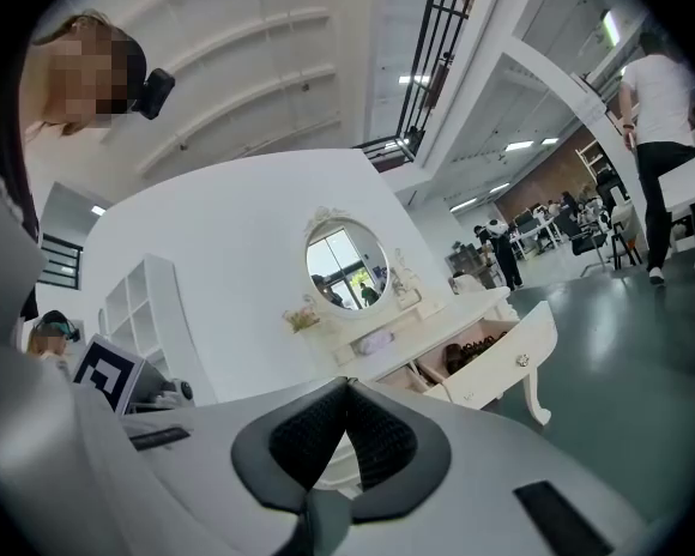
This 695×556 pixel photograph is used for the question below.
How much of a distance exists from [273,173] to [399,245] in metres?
1.02

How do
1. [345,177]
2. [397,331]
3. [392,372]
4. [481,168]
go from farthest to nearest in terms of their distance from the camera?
[481,168]
[345,177]
[397,331]
[392,372]

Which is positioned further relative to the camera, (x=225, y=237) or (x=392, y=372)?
(x=225, y=237)

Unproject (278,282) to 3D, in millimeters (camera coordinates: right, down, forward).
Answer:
(-397, 22, 1007)

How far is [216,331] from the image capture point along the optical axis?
978mm

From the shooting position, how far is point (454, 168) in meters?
3.01

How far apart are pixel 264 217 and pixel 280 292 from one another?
51.1 centimetres

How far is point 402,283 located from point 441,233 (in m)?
3.87

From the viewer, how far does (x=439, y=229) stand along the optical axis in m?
4.07

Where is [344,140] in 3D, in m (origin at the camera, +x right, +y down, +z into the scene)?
(-0.087, -3.897, 4.478)

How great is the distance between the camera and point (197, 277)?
1.04m

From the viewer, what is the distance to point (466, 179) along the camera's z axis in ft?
12.25

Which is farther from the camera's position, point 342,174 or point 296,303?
point 342,174

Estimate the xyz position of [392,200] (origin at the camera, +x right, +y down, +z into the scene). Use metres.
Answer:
(0.291, -0.505, 1.116)

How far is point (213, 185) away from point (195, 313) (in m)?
0.99

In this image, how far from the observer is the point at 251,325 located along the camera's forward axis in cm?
97.6

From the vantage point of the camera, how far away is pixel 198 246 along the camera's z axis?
3.547ft

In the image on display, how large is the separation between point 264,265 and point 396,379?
92.0 cm

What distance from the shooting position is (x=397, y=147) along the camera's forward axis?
3245mm

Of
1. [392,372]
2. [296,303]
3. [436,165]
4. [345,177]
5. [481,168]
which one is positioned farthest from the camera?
[481,168]

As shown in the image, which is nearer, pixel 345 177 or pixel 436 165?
pixel 345 177

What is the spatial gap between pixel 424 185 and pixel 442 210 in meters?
1.53

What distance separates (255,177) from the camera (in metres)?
1.16
